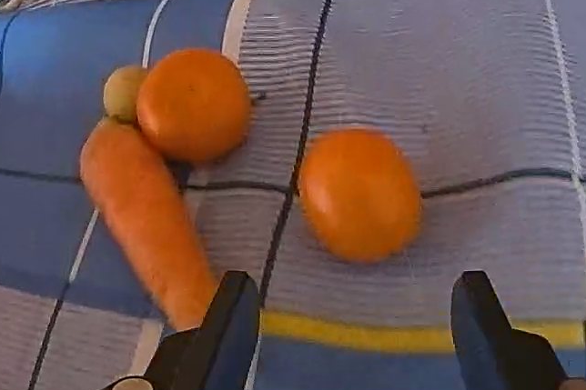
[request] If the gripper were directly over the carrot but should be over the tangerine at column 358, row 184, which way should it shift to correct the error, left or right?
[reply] right
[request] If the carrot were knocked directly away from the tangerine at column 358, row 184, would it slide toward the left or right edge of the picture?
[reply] left
